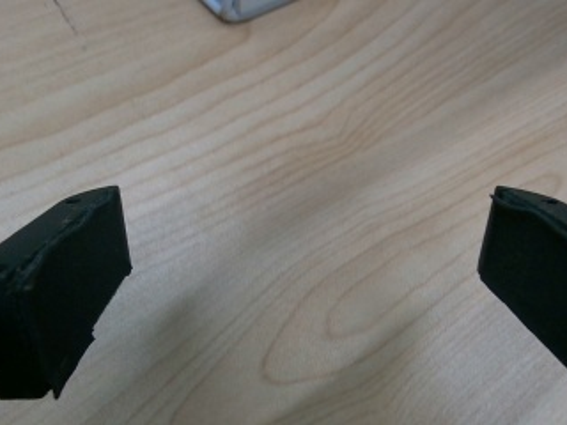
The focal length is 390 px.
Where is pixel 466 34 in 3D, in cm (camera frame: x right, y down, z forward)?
(8.4, -8.1, 17.6)

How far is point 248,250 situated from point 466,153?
0.295ft

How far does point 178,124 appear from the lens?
0.145 metres

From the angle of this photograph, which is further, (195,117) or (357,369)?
(195,117)

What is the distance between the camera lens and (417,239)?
0.422 feet

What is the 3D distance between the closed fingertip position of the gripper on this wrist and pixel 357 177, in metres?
0.035

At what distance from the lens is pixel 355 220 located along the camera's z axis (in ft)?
0.429

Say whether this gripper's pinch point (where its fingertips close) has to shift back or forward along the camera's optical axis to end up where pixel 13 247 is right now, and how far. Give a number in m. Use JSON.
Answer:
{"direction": "back", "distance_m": 0.046}

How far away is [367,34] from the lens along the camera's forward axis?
172 millimetres

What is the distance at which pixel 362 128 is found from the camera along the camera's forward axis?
14.8 cm

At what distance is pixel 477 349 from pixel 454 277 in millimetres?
22

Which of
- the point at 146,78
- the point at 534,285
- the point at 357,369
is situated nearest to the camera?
the point at 534,285

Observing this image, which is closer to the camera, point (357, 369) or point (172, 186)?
point (357, 369)

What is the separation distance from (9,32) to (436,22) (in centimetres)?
19.0

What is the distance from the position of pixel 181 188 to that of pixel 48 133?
0.185 feet

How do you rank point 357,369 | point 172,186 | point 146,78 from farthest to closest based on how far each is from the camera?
point 146,78 → point 172,186 → point 357,369

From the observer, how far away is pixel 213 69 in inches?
6.24

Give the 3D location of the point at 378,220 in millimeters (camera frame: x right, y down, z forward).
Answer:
(32, 3, 131)

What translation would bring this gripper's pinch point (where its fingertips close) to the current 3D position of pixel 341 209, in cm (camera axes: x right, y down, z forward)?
(1.1, -0.3, 2.1)

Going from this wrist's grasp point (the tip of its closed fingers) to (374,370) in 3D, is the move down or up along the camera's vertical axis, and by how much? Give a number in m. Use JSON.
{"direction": "down", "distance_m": 0.043}

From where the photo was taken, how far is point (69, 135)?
141mm

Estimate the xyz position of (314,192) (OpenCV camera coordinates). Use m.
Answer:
(0.011, -0.007, 0.135)

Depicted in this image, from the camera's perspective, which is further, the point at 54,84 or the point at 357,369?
the point at 54,84

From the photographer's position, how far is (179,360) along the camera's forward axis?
0.109m

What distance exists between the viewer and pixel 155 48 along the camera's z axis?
0.162 metres

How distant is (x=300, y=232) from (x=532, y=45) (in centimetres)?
14.4

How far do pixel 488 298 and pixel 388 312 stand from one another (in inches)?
1.28
